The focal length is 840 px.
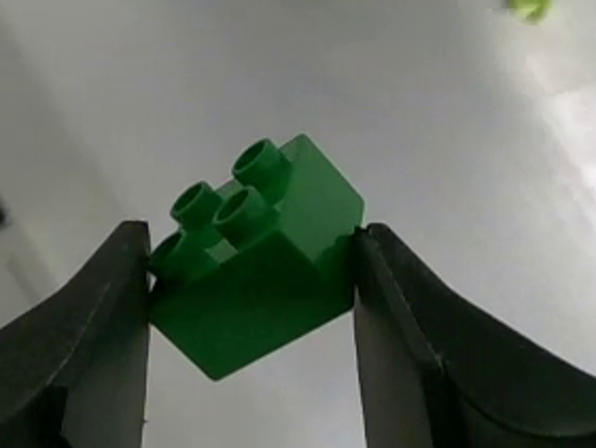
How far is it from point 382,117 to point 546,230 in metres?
0.08

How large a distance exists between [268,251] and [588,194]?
0.731 feet

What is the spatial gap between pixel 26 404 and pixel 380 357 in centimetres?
5.2

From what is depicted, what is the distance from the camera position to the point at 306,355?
358mm

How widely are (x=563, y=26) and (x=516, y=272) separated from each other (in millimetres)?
97

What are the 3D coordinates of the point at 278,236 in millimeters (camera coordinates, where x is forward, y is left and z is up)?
(130, 3, -2)

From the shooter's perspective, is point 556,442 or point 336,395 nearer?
point 556,442

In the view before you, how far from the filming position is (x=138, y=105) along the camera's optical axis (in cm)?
34.6

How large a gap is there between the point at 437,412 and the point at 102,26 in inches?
11.63

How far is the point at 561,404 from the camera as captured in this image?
2.91 inches

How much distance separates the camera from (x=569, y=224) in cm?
32.5

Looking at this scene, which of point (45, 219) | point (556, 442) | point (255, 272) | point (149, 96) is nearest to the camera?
point (556, 442)

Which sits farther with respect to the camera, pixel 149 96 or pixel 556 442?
pixel 149 96

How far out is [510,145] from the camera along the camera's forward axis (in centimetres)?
32.2

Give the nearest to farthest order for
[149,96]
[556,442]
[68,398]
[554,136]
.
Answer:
[556,442], [68,398], [554,136], [149,96]

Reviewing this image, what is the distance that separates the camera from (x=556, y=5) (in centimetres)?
30.7

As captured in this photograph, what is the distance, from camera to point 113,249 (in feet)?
0.42

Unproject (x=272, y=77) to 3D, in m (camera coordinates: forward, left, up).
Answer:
(0.333, 0.010, 0.059)

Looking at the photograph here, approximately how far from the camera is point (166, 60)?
339 mm

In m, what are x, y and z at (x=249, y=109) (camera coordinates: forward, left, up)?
(0.338, 0.020, 0.047)

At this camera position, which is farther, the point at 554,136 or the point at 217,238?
the point at 554,136

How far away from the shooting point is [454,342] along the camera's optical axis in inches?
3.68
